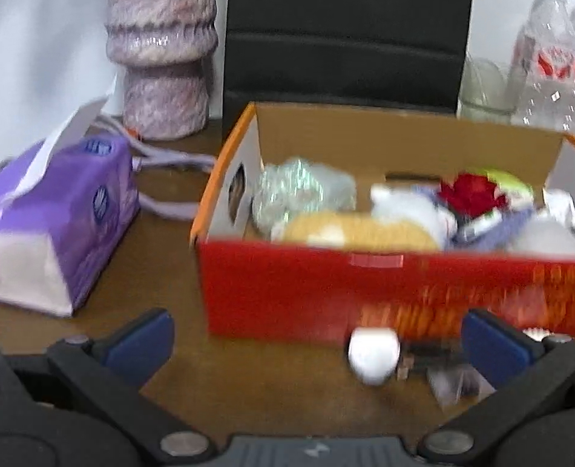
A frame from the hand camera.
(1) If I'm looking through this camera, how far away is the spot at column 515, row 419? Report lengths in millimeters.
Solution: Depth: 64 mm.
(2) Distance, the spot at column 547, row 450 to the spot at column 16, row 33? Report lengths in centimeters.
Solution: It's about 77.2 cm.
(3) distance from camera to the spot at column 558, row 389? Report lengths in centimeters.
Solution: The depth is 7.1 cm.
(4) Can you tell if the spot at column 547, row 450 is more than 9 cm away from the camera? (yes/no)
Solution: No
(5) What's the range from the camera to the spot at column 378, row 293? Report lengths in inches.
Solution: I'd estimate 9.3 in.
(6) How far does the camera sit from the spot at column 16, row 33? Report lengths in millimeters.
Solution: Maybe 566 mm.
